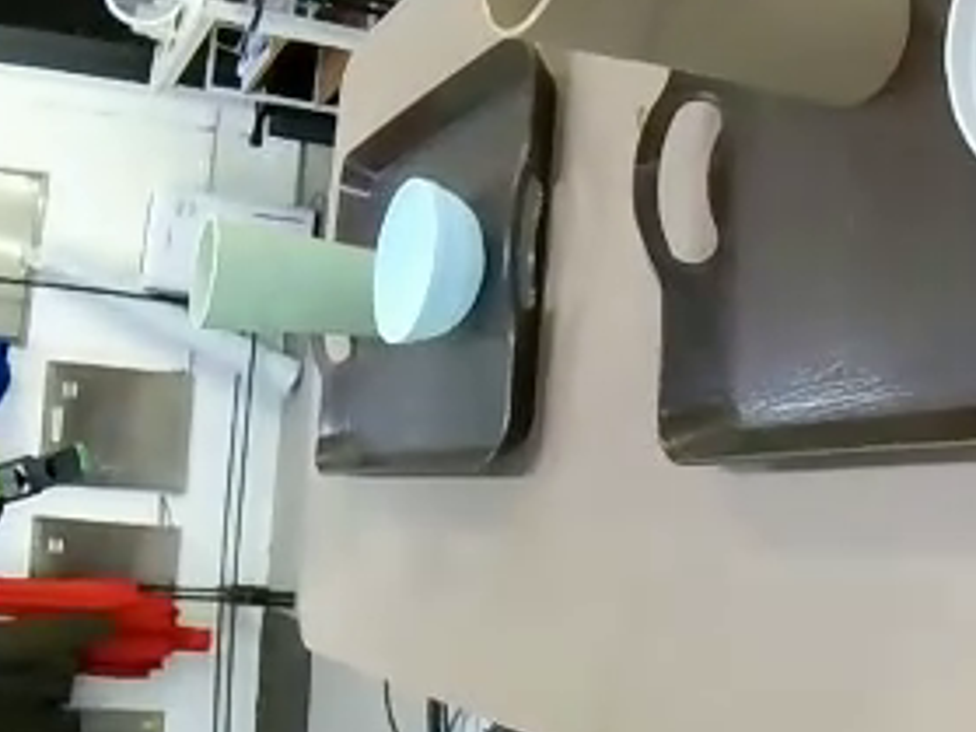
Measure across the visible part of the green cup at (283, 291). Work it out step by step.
Physical size ≈ 7.7 cm
Endpoints: (282, 329), (287, 228)
Size in pixels = sqrt((287 - 282)^2 + (329 - 228)^2) = 101 px
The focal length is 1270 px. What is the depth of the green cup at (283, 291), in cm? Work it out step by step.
Distance = focal length * physical size / size in pixels = 1270 * 7.7 / 101 = 96.8 cm
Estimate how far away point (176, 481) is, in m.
4.31
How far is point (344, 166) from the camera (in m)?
1.11
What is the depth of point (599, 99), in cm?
73.7
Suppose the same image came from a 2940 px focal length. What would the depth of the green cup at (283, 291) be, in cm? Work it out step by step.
Distance = focal length * physical size / size in pixels = 2940 * 7.7 / 101 = 224.1 cm
